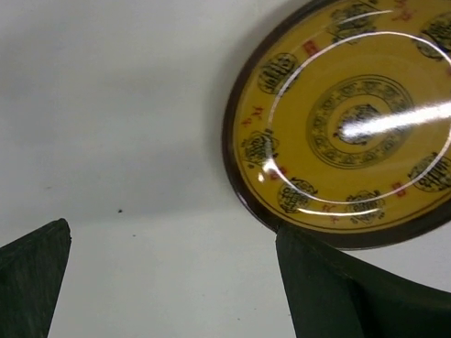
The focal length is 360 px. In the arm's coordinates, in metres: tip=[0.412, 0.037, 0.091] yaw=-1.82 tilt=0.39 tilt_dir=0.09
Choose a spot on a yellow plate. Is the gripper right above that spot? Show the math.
Yellow plate: pixel (351, 135)
Spot straight below the gripper: (194, 152)
Offset right in the picture ≈ 0.088 m
Offset up in the picture ≈ 0.016 m
Picture right, in the arm's axes = (cos(yaw), sin(yaw)) = (cos(-1.82), sin(-1.82)) = (-0.247, -0.969)
Picture up, in the arm's axes = (-sin(yaw), cos(yaw)) = (0.969, -0.247)
Move = offset right * picture right + offset up * picture up = 0.088 * (-0.247, -0.969) + 0.016 * (0.969, -0.247) = (-0.006, -0.089) m
New position = tip + move = (0.412, 0.037) + (-0.006, -0.089) = (0.406, -0.052) m
Distance to move = sqrt((-0.006)^2 + (-0.089)^2) = 0.089 m
Lined up (within 0.02 m)? 0.089 >= 0.02, so no
